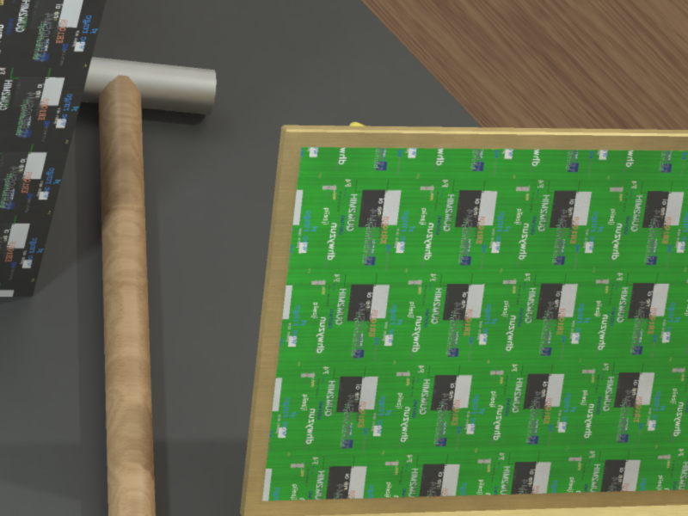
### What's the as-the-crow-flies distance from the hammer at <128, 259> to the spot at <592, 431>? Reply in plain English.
As the crow flies, the hammer at <128, 259> to the spot at <592, 431> is 0.9 feet.

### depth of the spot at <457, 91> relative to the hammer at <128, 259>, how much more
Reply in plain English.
The offset in depth of the spot at <457, 91> relative to the hammer at <128, 259> is 3.6 feet.

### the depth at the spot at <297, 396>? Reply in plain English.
The estimated depth of the spot at <297, 396> from the camera is 5.0 feet.

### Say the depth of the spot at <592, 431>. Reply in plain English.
The spot at <592, 431> lies at roughly 5.2 feet from the camera.

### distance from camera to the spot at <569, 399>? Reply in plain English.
The spot at <569, 399> has a depth from the camera of 5.2 feet.

